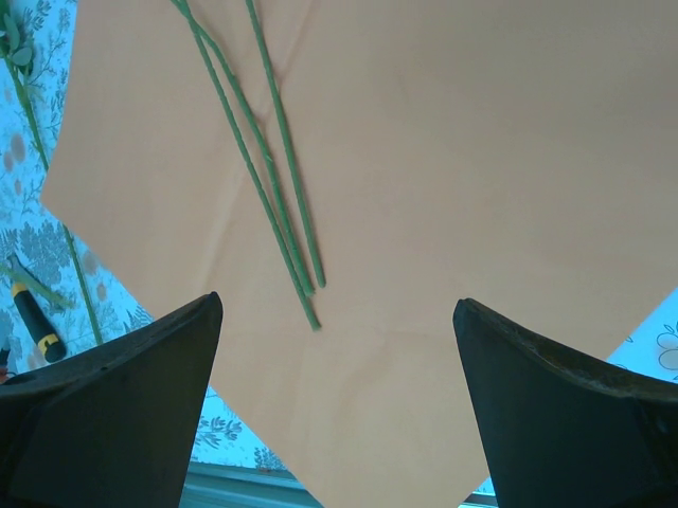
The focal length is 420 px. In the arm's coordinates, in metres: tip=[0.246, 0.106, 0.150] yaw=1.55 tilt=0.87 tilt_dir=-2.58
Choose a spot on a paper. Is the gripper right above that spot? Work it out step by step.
Paper: pixel (485, 145)
Spot straight below the gripper: (458, 251)
Gap right in the image ≈ 0.014 m
Gap up in the image ≈ 0.065 m
Image right, in the arm's axes = (cos(yaw), sin(yaw)) = (cos(1.55), sin(1.55)) = (0.021, 1.000)
Image up, in the arm's axes = (-sin(yaw), cos(yaw)) = (-1.000, 0.021)
Move = gap right × image right + gap up × image up = 0.014 × (0.021, 1.000) + 0.065 × (-1.000, 0.021) = (-0.065, 0.015) m
Target = tip + move = (0.246, 0.106) + (-0.065, 0.015) = (0.181, 0.121) m
Distance to move = √((-0.065)² + 0.015²) = 0.067 m
Lined up (within 0.02 m)? 0.067 ≥ 0.02, so no
